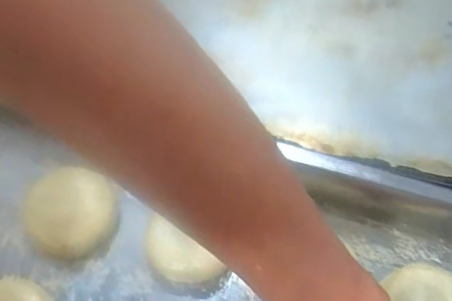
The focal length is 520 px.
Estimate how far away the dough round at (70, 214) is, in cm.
34.7
